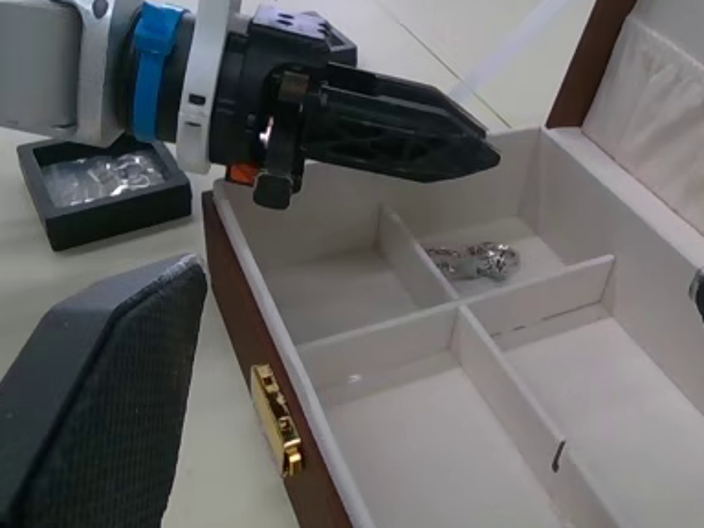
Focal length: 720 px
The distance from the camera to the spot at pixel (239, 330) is 0.285 metres.
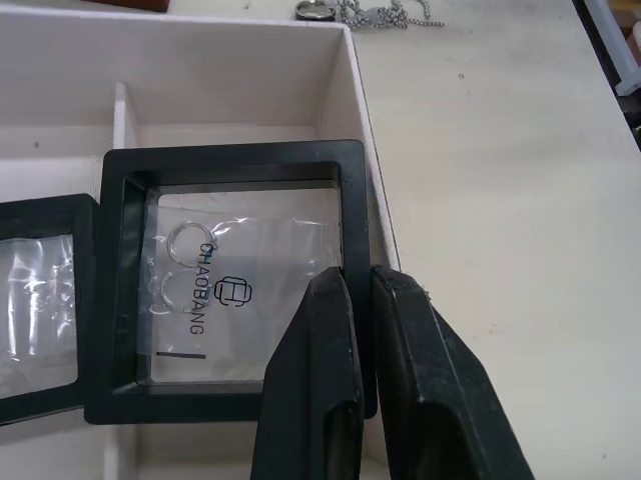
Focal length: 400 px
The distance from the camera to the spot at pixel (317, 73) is 0.157 metres.
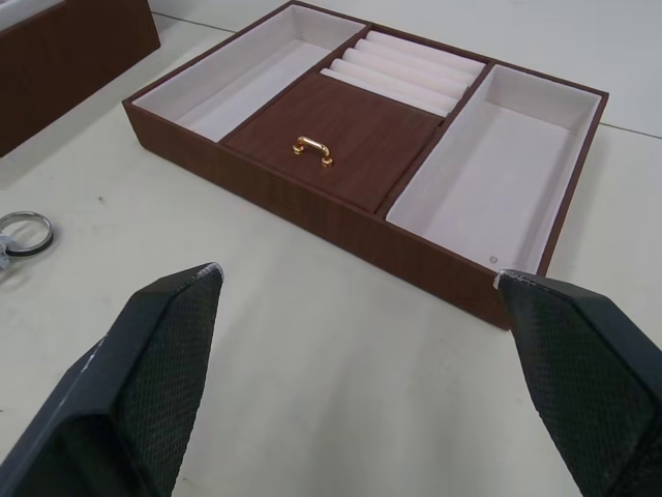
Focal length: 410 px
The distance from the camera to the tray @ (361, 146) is 0.199 metres.
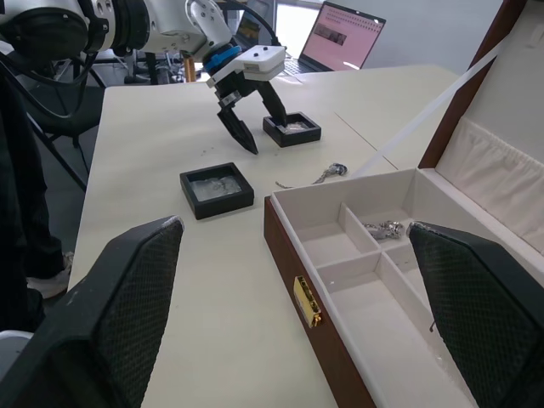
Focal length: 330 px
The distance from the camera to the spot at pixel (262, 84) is 0.444 metres.
